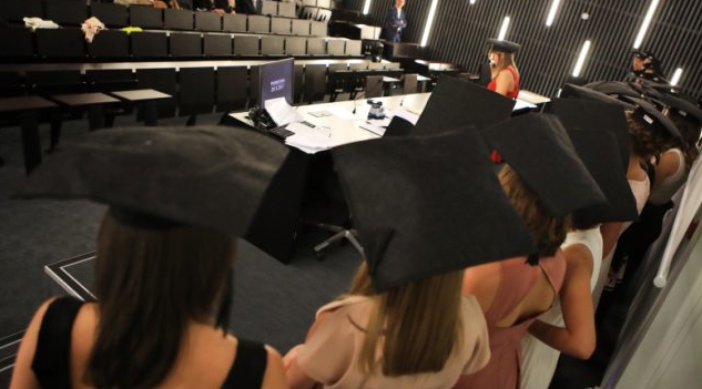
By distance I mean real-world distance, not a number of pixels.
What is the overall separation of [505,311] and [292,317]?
6.33 feet

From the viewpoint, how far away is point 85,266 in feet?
8.52

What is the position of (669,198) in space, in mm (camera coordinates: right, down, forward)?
(2089, 29, 3050)

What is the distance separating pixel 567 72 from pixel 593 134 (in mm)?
9977

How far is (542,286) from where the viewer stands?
1.46m

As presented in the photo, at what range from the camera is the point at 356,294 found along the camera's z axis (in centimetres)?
112

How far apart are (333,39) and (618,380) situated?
26.2 ft

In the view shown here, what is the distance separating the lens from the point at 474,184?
3.31ft

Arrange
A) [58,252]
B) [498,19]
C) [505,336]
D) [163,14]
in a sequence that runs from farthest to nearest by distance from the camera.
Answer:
1. [498,19]
2. [163,14]
3. [58,252]
4. [505,336]

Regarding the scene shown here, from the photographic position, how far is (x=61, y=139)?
493 centimetres

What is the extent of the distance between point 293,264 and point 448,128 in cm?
184

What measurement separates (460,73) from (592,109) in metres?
8.10

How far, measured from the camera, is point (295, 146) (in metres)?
3.40

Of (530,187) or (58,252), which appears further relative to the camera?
(58,252)

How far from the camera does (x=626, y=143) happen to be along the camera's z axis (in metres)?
2.11

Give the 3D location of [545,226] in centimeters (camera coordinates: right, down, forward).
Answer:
(57, 9, 136)

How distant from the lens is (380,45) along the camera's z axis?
34.0 feet

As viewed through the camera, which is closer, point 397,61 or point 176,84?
point 176,84

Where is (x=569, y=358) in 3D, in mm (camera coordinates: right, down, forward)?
(1504, 1130, 3206)

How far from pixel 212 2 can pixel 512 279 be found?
342 inches

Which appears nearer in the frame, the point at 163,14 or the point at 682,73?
the point at 163,14

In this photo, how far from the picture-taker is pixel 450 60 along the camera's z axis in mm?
12070

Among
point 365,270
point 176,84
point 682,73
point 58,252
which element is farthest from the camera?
point 682,73
